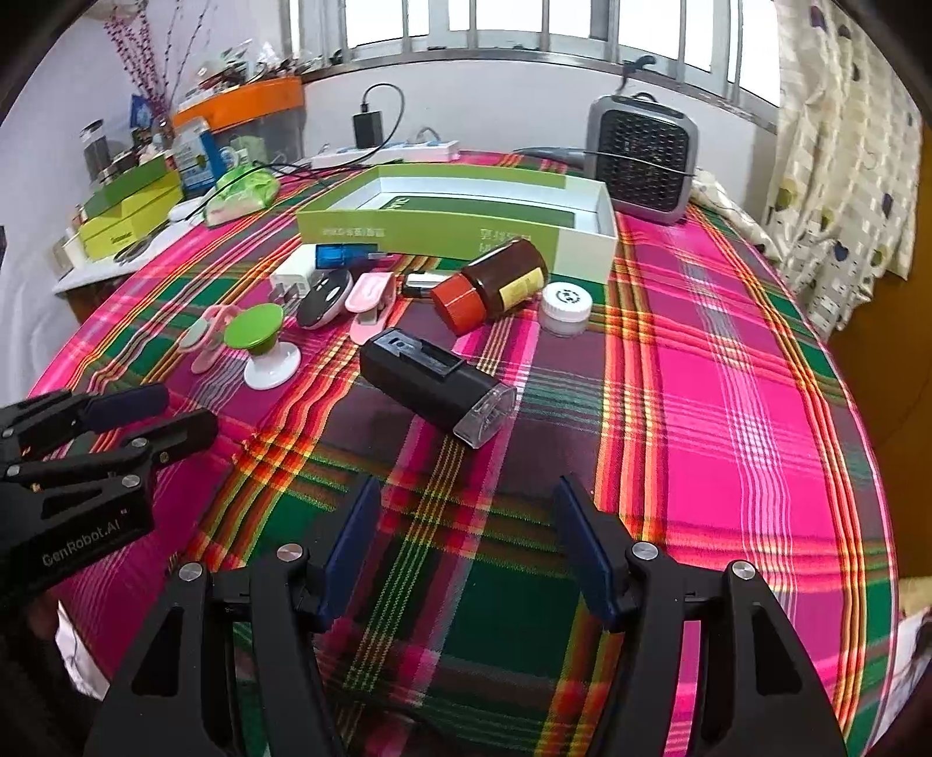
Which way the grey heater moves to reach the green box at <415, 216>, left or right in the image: left.
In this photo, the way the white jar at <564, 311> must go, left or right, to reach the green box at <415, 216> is left.
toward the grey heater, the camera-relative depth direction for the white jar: farther
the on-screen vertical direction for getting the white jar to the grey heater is up
